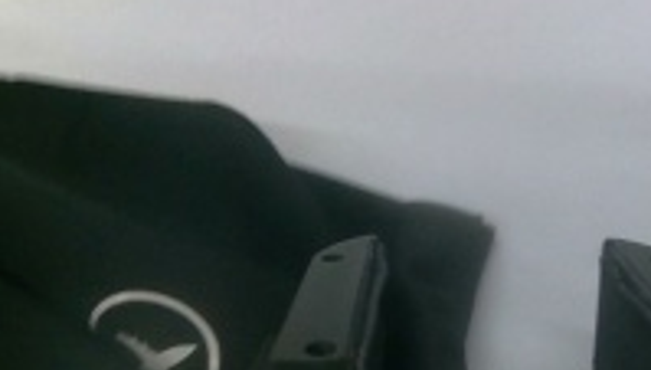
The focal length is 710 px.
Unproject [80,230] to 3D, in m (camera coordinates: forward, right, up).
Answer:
(0.146, -0.047, -0.009)

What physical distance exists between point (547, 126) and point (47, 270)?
10.1 centimetres

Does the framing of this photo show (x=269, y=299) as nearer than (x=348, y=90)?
Yes

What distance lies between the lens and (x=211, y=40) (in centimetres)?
18.3

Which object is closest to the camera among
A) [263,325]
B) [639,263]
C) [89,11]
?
[639,263]

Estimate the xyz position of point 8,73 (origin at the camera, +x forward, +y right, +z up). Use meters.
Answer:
(0.193, -0.078, 0.027)

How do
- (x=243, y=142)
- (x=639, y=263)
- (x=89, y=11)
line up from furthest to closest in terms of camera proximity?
1. (x=89, y=11)
2. (x=243, y=142)
3. (x=639, y=263)

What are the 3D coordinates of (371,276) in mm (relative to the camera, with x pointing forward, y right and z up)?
(92, 6, -12)

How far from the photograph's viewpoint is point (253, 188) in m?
0.14

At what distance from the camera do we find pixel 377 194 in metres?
0.13

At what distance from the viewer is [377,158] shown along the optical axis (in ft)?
0.48

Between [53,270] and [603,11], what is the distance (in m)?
0.13

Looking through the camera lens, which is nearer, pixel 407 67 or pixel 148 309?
pixel 148 309

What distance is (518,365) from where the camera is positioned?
10.4 cm

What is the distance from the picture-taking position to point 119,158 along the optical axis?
157 millimetres

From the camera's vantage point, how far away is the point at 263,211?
0.13 meters

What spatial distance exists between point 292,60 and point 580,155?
71mm

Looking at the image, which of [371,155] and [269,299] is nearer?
[269,299]

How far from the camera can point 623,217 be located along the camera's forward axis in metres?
0.12

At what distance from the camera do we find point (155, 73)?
0.18 meters

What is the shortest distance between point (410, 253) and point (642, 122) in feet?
0.19

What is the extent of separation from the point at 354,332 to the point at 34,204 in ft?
0.32

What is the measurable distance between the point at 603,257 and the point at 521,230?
0.03 meters
